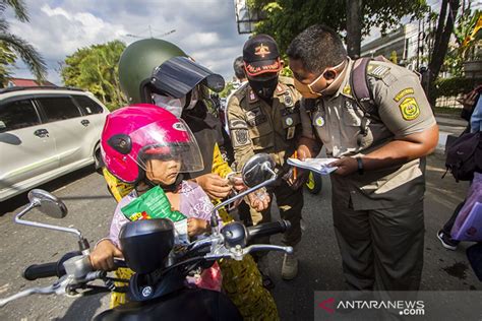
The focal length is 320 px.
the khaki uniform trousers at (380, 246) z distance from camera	52.7in
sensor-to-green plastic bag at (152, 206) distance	37.0in
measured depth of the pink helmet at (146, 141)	41.1in
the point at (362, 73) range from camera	47.2in
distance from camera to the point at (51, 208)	37.9in
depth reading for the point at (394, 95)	43.9in
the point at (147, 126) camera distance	41.5in
